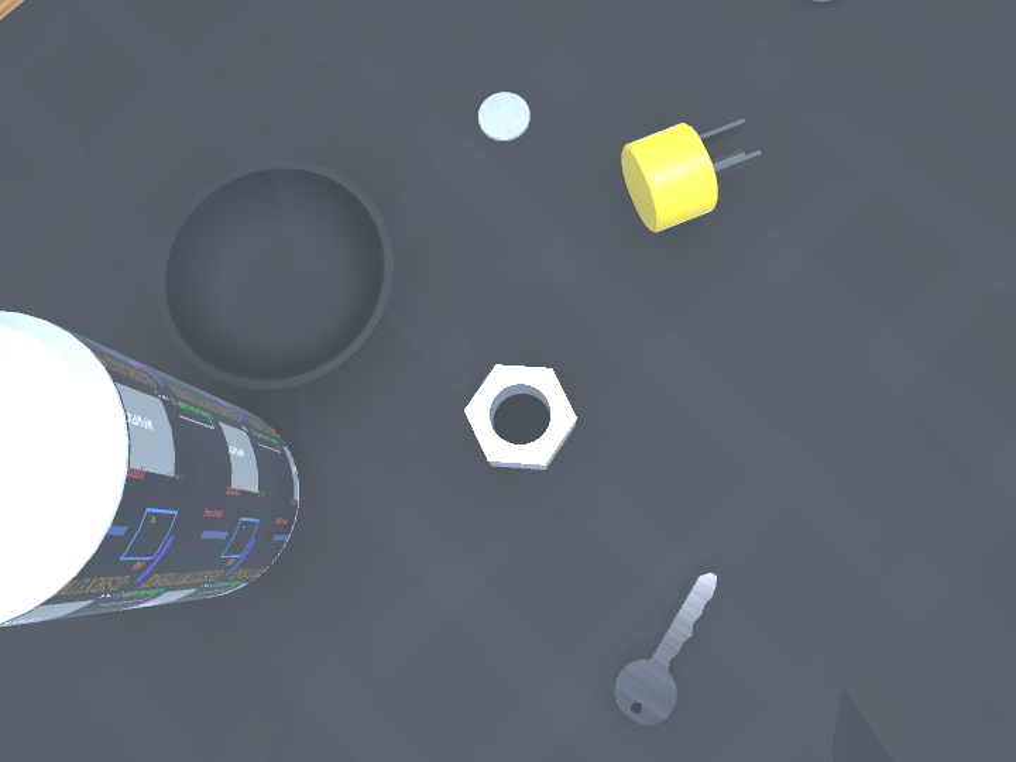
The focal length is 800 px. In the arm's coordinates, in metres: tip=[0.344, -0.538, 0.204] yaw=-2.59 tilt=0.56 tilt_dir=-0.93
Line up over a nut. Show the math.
Nut: at (505, 388)
Going straight down, the gripper lands at: (561, 646)
Error right in the picture ≈ -0.016 m
Error up in the picture ≈ 0.084 m
Picture right, in the arm's axes = (cos(yaw), sin(yaw)) = (cos(-2.59), sin(-2.59)) = (-0.852, -0.524)
Picture up, in the arm's axes = (-sin(yaw), cos(yaw)) = (0.524, -0.852)
Move = error right · picture right + error up · picture up = -0.016 · (-0.852, -0.524) + 0.084 · (0.524, -0.852) = (0.058, -0.063) m
Target = tip + move = (0.344, -0.538) + (0.058, -0.063) = (0.402, -0.601) m
Length of the move = √(0.058² + (-0.063)²) = 0.086 m
Lined up before the move (within 0.02 m)? 0.086 ≥ 0.02, so no
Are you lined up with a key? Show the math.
Key: at (654, 672)
Going straight down, the gripper lands at: (561, 646)
Error right in the picture ≈ 0.029 m
Error up in the picture ≈ -0.008 m
Picture right, in the arm's axes = (cos(yaw), sin(yaw)) = (cos(-2.59), sin(-2.59)) = (-0.852, -0.524)
Picture up, in the arm's axes = (-sin(yaw), cos(yaw)) = (0.524, -0.852)
Move = error right · picture right + error up · picture up = 0.029 · (-0.852, -0.524) + (-0.008) · (0.524, -0.852) = (-0.029, -0.008) m
Target = tip + move = (0.344, -0.538) + (-0.029, -0.008) = (0.315, -0.546) m
Length of the move = √((-0.029)² + (-0.008)²) = 0.030 m
Lined up (within 0.02 m)? 0.030 ≥ 0.02, so no
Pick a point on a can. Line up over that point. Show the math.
Can: at (126, 481)
Going straight down, the gripper lands at: (561, 646)
Error right in the picture ≈ -0.089 m
Error up in the picture ≈ 0.046 m
Picture right, in the arm's axes = (cos(yaw), sin(yaw)) = (cos(-2.59), sin(-2.59)) = (-0.852, -0.524)
Picture up, in the arm's axes = (-sin(yaw), cos(yaw)) = (0.524, -0.852)
Move = error right · picture right + error up · picture up = -0.089 · (-0.852, -0.524) + 0.046 · (0.524, -0.852) = (0.100, 0.007) m
Target = tip + move = (0.344, -0.538) + (0.100, 0.007) = (0.444, -0.531) m
Length of the move = √(0.100² + 0.007²) = 0.100 m
Lined up before the move (within 0.02 m)? 0.100 ≥ 0.02, so no
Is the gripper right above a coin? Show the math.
Coin: at (504, 116)
Going straight down, the gripper lands at: (561, 646)
Error right in the picture ≈ -0.017 m
Error up in the picture ≈ 0.191 m
Picture right, in the arm's axes = (cos(yaw), sin(yaw)) = (cos(-2.59), sin(-2.59)) = (-0.852, -0.524)
Picture up, in the arm's axes = (-sin(yaw), cos(yaw)) = (0.524, -0.852)
Move = error right · picture right + error up · picture up = -0.017 · (-0.852, -0.524) + 0.191 · (0.524, -0.852) = (0.115, -0.154) m
Target = tip + move = (0.344, -0.538) + (0.115, -0.154) = (0.459, -0.692) m
Length of the move = √(0.115² + (-0.154)²) = 0.192 m
Lined up (within 0.02 m)? 0.192 ≥ 0.02, so no
